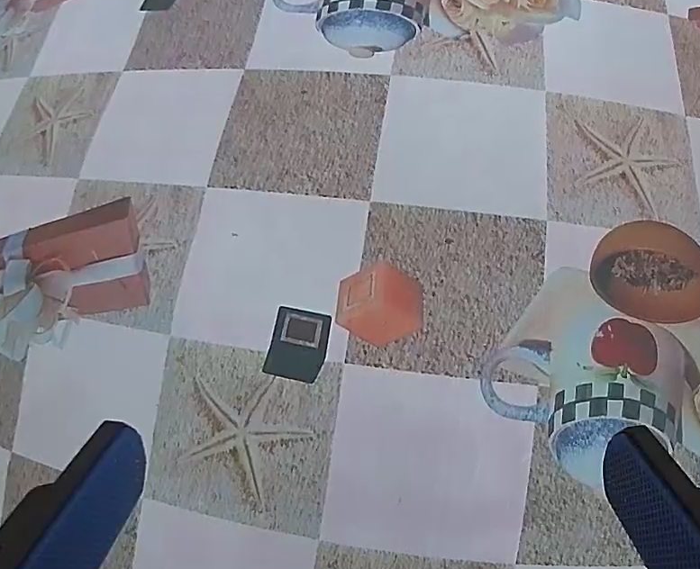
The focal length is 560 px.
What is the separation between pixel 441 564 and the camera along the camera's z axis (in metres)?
0.166

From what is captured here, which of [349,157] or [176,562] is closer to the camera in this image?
[176,562]

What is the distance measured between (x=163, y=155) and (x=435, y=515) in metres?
0.179

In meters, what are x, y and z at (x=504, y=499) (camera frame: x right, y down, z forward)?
(0.051, 0.072, 0.170)

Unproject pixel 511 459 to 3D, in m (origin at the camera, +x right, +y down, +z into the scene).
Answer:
(0.054, 0.059, 0.174)

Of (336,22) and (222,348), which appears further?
(336,22)

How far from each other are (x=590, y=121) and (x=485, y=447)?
0.453ft

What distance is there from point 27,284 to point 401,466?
17.4 centimetres

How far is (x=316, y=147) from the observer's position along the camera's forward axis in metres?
0.217

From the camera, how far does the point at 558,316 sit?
0.187 meters

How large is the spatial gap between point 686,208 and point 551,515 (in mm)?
131

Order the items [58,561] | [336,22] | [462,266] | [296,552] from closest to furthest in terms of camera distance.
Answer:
[58,561]
[296,552]
[462,266]
[336,22]

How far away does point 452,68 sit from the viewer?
22.2 cm

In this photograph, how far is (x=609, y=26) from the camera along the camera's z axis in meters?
0.220

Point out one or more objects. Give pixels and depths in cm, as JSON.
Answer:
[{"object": "checked printed tablecloth", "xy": [361, 135], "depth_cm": 21.6}]

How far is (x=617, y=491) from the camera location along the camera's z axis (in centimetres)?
9.9

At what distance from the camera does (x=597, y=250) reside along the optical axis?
0.192 metres

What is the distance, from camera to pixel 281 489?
0.180 m
